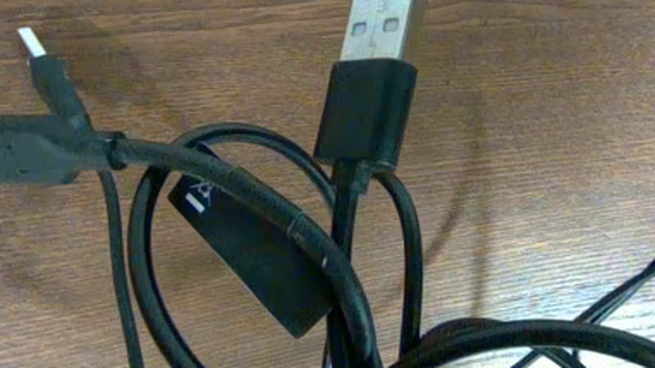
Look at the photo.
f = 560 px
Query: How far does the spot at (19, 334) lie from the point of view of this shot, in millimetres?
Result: 200 millimetres
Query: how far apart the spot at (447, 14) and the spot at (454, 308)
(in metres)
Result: 0.120 metres
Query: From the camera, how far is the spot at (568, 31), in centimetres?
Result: 23.8 centimetres
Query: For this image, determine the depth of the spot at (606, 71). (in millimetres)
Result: 242 millimetres
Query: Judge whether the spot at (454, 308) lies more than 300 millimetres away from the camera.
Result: no
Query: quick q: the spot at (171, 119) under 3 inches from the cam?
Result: no
